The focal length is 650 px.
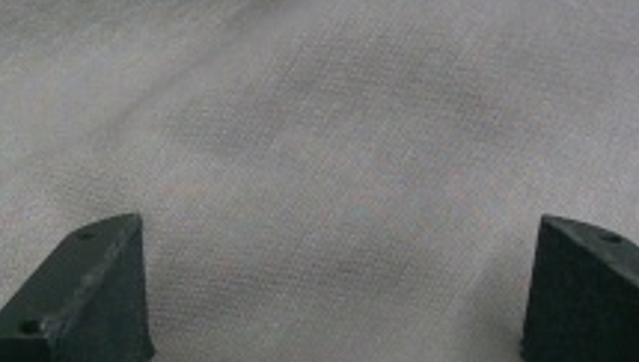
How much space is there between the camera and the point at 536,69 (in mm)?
141

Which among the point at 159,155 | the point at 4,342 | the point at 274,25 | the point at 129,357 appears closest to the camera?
the point at 4,342

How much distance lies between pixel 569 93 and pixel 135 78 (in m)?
0.092

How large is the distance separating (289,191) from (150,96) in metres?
0.037

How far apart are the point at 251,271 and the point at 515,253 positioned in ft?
0.152

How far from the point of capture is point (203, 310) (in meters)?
0.097

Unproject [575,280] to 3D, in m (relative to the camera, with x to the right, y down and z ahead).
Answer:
(0.033, 0.013, 0.084)

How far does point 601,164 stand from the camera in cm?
13.4

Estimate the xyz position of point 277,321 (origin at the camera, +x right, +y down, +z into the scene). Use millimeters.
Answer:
(-7, 25, 113)

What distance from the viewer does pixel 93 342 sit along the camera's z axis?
0.069 metres

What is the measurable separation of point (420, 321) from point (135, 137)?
0.212ft

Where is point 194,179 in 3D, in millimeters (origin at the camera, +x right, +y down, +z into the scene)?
(-24, 0, 120)

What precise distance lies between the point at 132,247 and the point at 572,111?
0.097m

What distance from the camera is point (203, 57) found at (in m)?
0.141

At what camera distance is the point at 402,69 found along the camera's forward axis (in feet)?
0.449

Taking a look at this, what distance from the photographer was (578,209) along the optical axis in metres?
0.116

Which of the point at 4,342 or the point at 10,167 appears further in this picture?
the point at 10,167

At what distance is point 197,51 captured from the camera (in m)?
0.143

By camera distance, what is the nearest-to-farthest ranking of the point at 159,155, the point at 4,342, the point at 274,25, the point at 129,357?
the point at 4,342 < the point at 129,357 < the point at 159,155 < the point at 274,25

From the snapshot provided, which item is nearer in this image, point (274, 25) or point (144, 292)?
point (144, 292)

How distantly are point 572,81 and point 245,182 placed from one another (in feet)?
0.242

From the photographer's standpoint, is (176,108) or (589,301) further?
(176,108)

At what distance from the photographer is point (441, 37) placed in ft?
0.461
